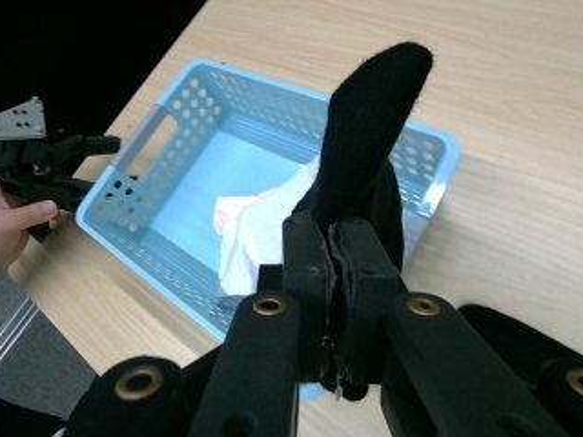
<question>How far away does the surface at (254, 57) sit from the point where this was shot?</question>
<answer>51.3 centimetres.</answer>
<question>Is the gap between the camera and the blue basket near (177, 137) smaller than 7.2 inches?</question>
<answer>No.</answer>
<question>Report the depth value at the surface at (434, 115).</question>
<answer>39.0 centimetres.</answer>
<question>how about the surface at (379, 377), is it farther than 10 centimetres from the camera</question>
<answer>No.</answer>
